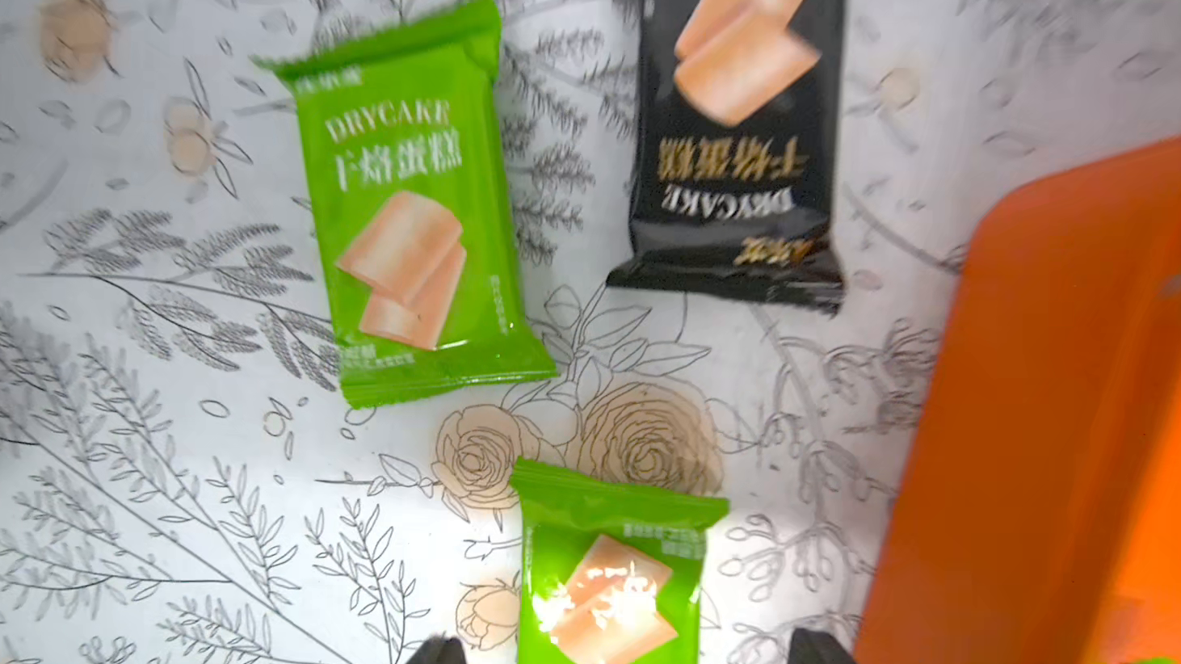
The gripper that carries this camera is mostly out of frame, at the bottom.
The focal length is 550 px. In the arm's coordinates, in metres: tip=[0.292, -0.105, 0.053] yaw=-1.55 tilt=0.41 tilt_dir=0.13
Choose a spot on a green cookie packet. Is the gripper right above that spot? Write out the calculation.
Green cookie packet: pixel (611, 539)
Spot straight below the gripper: (626, 570)
Error right in the image ≈ -0.003 m
Error up in the image ≈ 0.007 m
Image right, in the arm's axes = (cos(yaw), sin(yaw)) = (cos(-1.55), sin(-1.55)) = (0.021, -1.000)
Image up, in the arm's axes = (-sin(yaw), cos(yaw)) = (1.000, 0.021)
Move = error right × image right + error up × image up = -0.003 × (0.021, -1.000) + 0.007 × (1.000, 0.021) = (0.007, 0.003) m
Goal = tip + move = (0.292, -0.105) + (0.007, 0.003) = (0.299, -0.102) m
Length of the move = √(0.007² + 0.003²) = 0.008 m
Lined up (within 0.02 m)? 0.008 < 0.02, so yes
